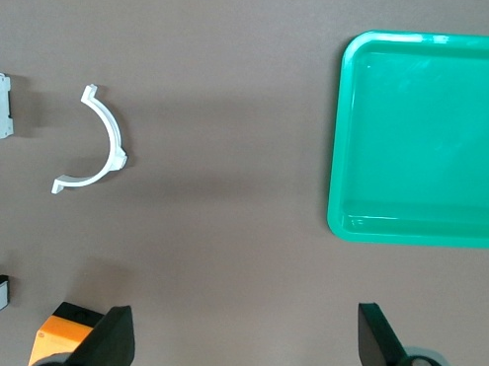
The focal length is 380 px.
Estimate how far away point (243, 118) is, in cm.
49.1
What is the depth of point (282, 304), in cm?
57.0
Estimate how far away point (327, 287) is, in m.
0.56
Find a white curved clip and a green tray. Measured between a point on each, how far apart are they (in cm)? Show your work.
White curved clip: pixel (116, 161), depth ≈ 49.2 cm
Green tray: pixel (460, 130), depth ≈ 49.1 cm
Gap across the image ≈ 44.7 cm
Depth gap = 49.2 - 49.1 = 0.1 cm
Total distance = √(gap across the image² + depth gap²) = √(44.7² + 0.1²) = 44.7 cm
